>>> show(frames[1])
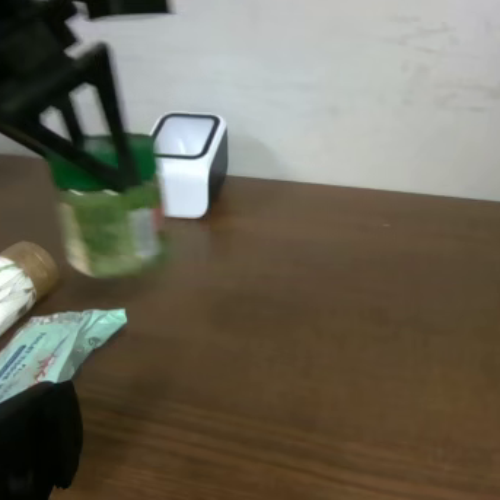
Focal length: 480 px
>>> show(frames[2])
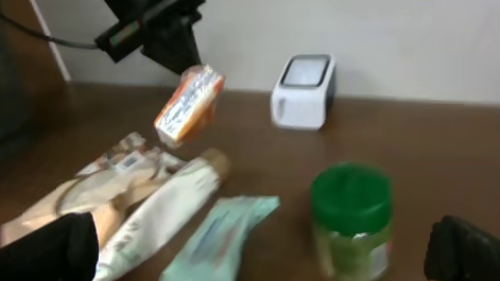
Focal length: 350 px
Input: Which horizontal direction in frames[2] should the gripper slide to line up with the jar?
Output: right
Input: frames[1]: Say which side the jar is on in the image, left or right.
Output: left
